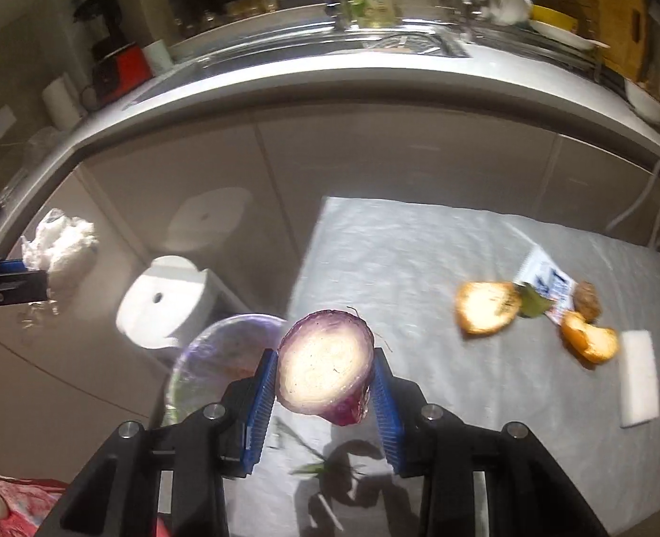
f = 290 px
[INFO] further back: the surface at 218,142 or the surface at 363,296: The surface at 218,142
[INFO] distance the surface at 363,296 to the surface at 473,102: 0.283 metres
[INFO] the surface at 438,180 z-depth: 0.409 metres
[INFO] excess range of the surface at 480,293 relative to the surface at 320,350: 0.128 metres
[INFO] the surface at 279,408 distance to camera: 0.221 metres
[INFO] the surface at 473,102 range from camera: 0.295 metres
